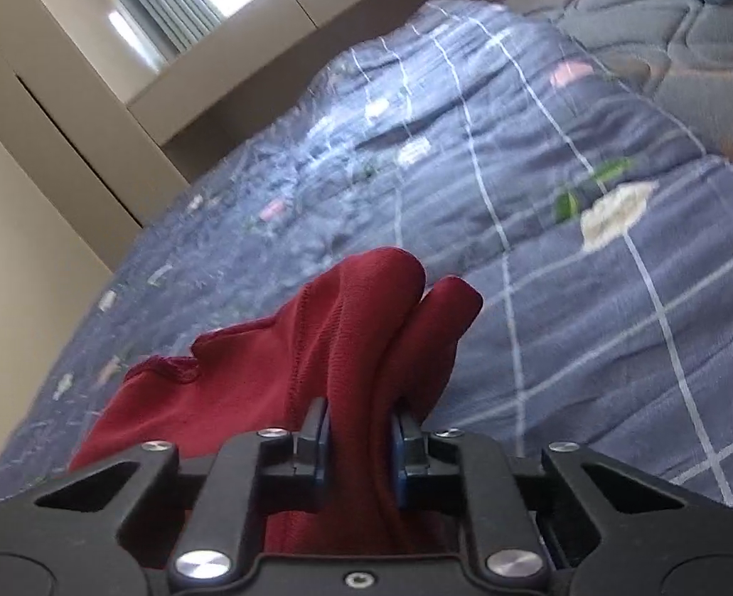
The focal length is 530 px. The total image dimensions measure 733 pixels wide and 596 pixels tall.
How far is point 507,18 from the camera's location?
629mm

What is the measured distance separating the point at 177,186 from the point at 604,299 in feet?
5.90

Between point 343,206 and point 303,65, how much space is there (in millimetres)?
1402

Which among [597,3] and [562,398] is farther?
[597,3]

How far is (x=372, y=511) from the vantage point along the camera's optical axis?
0.12 m

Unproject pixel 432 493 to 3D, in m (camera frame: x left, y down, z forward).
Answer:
(-0.013, 0.037, 0.096)

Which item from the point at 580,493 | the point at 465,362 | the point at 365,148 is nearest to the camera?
the point at 580,493

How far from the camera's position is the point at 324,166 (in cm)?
61.1

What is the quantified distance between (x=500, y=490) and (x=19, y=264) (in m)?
1.98

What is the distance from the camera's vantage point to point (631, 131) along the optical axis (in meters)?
0.29

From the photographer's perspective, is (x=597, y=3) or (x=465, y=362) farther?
(x=597, y=3)

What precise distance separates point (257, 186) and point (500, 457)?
799 mm

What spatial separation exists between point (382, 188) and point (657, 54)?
0.31 meters

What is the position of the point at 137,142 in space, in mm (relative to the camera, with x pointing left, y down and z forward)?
(807, -543, 1691)

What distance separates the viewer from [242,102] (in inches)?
70.79

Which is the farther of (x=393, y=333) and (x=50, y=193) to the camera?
(x=50, y=193)

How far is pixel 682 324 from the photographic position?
179mm

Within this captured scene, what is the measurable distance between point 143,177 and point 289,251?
153.1 centimetres

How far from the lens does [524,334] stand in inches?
9.35

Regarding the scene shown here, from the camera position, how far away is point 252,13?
1451 millimetres

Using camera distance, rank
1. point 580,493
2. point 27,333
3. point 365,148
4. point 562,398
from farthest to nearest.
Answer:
point 27,333 > point 365,148 > point 562,398 > point 580,493

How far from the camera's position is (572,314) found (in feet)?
0.74

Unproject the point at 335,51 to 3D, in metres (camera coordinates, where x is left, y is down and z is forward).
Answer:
(0.104, -0.825, 1.644)
